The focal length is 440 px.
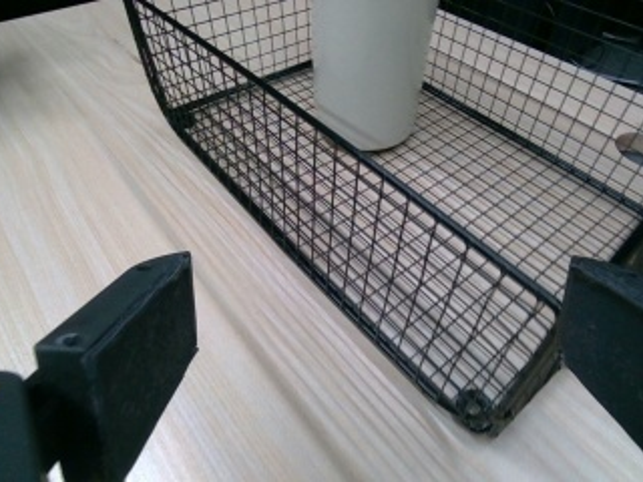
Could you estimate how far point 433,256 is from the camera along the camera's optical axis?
26.4cm

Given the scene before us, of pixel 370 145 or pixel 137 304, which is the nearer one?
pixel 137 304

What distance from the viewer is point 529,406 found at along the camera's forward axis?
0.667 feet

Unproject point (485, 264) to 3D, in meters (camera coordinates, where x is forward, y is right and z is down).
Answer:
(0.258, 0.098, 0.014)

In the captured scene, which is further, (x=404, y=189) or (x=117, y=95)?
(x=117, y=95)

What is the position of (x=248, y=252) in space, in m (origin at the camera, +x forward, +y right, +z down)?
(0.267, -0.044, 0.007)

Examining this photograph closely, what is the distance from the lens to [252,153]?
0.974 ft

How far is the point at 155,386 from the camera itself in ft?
0.26

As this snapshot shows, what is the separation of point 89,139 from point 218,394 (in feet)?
0.79

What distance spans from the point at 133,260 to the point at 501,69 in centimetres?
36.6

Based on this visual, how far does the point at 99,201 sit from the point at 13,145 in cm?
10.5

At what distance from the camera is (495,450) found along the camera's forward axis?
0.19 m

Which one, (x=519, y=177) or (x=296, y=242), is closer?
(x=296, y=242)

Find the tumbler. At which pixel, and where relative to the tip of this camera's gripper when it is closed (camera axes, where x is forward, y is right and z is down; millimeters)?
(370,69), offset (160, 19, -114)

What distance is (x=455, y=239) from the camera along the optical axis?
10.69 inches

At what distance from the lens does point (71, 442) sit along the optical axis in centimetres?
6.2

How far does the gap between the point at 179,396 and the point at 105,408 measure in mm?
158

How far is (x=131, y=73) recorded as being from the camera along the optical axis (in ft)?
1.36
